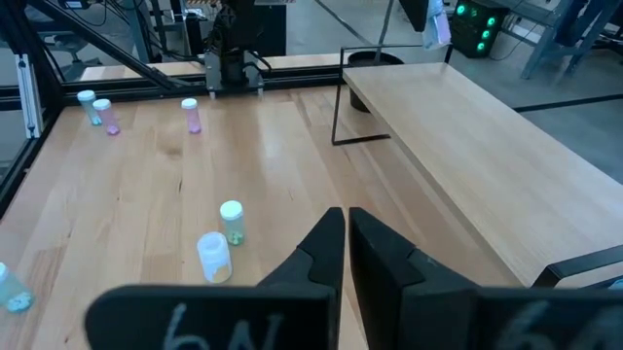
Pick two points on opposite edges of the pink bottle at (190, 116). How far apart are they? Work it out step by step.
Real span ≈ 6.5 cm
Edge pixels: (188, 98), (193, 132)
Span in the image = sqrt((193 - 188)^2 + (132 - 98)^2) = 34 px
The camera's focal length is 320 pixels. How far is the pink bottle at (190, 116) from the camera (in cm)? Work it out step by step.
Distance from the camera = focal length * real span / span in the image = 320 * 6.5 / 34 = 61.2 cm
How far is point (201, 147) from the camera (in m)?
0.575
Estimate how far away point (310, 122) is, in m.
0.662
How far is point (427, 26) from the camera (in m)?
0.399
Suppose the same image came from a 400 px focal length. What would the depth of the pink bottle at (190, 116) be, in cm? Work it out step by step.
Distance from the camera = focal length * real span / span in the image = 400 * 6.5 / 34 = 76.5 cm
